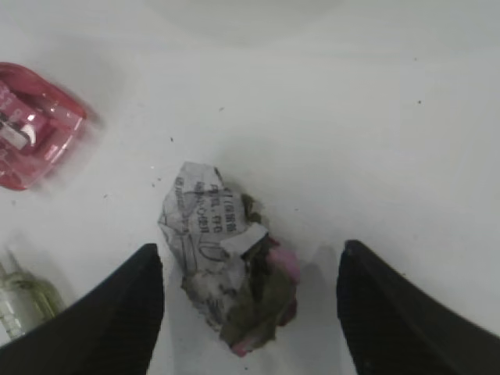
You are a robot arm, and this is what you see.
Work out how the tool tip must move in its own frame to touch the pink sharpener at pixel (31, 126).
7.1 centimeters to the left, then 3.4 centimeters up, then 2.5 centimeters forward
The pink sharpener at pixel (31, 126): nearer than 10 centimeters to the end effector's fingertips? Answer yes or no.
Yes
